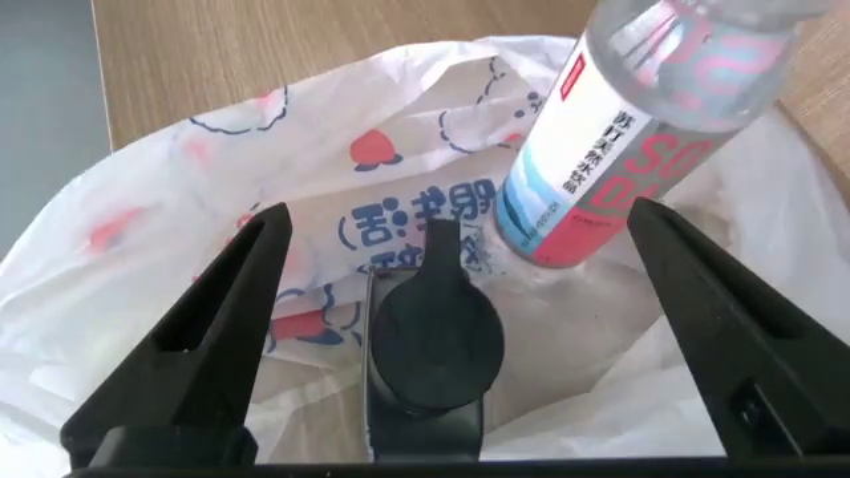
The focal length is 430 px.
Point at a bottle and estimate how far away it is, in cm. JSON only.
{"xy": [668, 81], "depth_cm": 11.6}
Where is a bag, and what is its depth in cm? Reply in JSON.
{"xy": [379, 144], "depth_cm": 25.0}
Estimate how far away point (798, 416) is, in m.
0.06
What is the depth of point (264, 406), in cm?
21.2
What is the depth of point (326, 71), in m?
0.31
